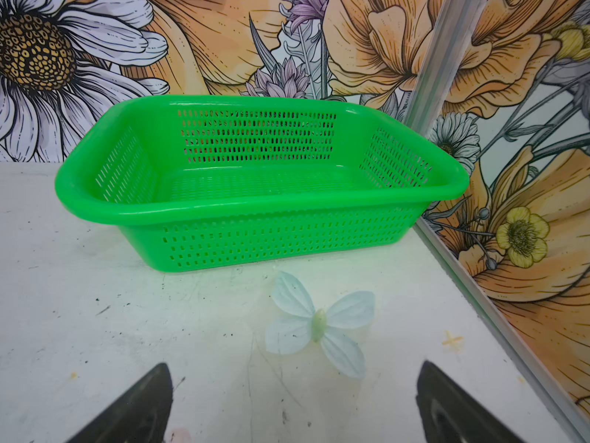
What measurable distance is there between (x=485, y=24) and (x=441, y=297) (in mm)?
341

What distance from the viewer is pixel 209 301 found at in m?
0.227

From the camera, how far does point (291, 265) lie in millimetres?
269

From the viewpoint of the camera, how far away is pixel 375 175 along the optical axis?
39.0 cm

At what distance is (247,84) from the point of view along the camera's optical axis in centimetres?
38.9

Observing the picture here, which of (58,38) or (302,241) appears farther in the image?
(58,38)

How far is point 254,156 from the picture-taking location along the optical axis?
0.406 meters

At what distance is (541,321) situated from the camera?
0.266m

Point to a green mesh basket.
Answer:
(254, 215)

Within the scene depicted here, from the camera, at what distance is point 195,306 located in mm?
222

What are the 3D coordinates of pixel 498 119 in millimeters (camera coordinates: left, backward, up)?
(-258, -320, 120)

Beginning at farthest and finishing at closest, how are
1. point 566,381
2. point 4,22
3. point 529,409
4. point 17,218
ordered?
point 4,22
point 17,218
point 566,381
point 529,409

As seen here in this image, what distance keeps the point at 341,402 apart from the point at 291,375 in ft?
0.133

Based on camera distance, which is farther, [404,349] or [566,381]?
[566,381]

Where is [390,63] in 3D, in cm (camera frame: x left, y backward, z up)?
(-15.0, -40.3, 23.2)

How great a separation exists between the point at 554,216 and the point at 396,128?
0.198 meters

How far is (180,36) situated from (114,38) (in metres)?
0.083

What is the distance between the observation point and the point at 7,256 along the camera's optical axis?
243 mm
